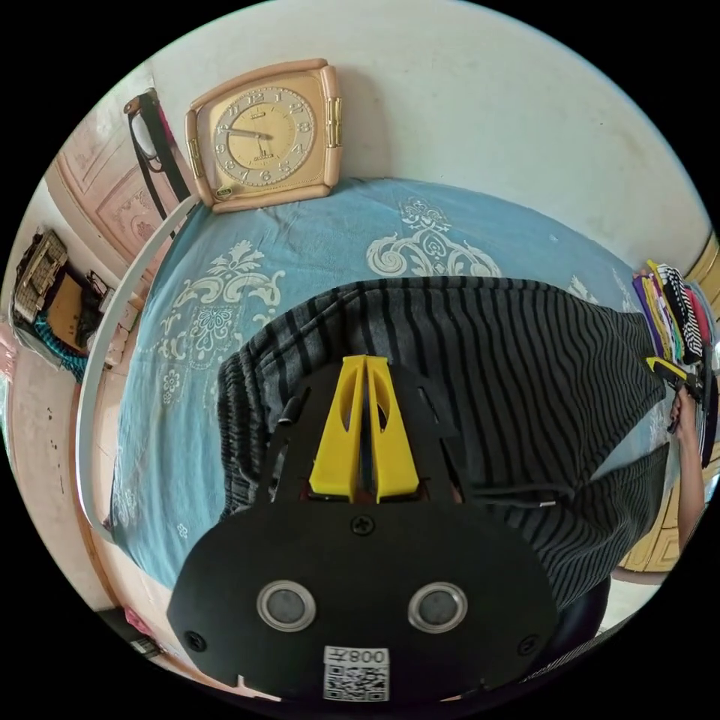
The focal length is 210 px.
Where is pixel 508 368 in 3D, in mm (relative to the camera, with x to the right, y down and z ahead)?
(228, 4, 279)

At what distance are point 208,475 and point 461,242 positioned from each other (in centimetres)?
66.0

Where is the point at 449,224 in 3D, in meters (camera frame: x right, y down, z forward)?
(0.210, -0.336, 0.411)

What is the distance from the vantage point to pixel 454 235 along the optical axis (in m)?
0.398

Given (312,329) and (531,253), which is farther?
(531,253)

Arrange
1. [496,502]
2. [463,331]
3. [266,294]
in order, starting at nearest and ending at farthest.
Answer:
1. [496,502]
2. [463,331]
3. [266,294]

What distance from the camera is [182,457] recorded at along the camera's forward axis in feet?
0.847

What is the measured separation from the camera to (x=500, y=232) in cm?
40.8

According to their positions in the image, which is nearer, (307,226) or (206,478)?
(206,478)

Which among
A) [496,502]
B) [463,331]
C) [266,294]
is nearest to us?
[496,502]

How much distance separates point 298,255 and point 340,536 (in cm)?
45.5

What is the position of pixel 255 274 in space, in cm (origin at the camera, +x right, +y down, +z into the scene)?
(-21.7, -18.6, 37.7)

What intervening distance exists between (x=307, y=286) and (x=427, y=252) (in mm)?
250

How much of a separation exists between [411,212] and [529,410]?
49.0 centimetres

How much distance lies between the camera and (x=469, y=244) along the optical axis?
15.35 inches

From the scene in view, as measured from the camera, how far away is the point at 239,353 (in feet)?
0.854

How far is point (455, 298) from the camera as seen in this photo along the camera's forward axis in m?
0.293

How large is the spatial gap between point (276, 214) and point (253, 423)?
20.69 inches

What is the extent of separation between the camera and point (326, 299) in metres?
0.262

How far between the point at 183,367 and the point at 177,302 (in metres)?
0.180

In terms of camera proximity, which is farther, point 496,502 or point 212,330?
point 212,330

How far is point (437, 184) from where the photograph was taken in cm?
48.1

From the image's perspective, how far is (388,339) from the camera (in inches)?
10.80
